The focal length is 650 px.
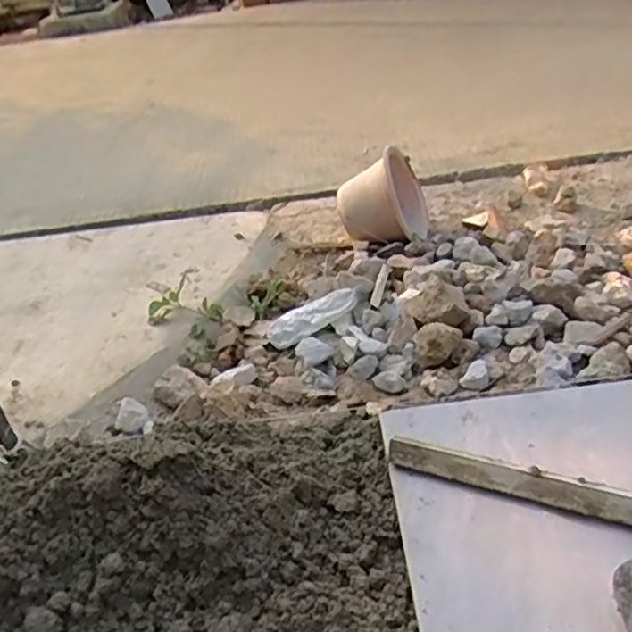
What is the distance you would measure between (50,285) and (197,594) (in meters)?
1.09

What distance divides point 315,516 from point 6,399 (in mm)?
721

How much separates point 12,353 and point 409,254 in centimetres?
87.7

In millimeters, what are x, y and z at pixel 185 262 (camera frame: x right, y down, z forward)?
(-325, -132, 1621)

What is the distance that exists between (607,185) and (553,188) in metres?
0.13

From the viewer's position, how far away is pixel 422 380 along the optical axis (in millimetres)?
1140

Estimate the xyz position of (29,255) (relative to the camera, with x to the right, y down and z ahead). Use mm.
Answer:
(-776, -163, 1765)

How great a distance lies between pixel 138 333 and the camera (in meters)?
1.37

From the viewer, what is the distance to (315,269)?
1.57 metres

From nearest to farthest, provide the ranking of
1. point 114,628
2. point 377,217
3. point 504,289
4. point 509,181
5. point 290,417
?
point 114,628 → point 290,417 → point 504,289 → point 377,217 → point 509,181

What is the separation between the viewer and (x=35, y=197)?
2115mm

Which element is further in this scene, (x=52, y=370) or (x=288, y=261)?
(x=288, y=261)

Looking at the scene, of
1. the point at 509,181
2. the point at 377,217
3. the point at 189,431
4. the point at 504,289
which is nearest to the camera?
the point at 189,431

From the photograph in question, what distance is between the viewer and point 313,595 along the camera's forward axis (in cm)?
72.2

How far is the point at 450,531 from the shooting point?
0.79 meters

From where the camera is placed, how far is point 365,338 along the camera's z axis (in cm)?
126.6

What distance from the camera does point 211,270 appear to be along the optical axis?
157.1 centimetres

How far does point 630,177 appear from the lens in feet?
5.67

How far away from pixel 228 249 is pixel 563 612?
3.856 feet

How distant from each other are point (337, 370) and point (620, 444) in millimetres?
541

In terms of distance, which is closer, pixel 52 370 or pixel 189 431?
pixel 189 431

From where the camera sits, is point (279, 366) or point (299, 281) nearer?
point (279, 366)

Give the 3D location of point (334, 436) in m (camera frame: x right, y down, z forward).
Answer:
(0.029, 0.188, 1.022)
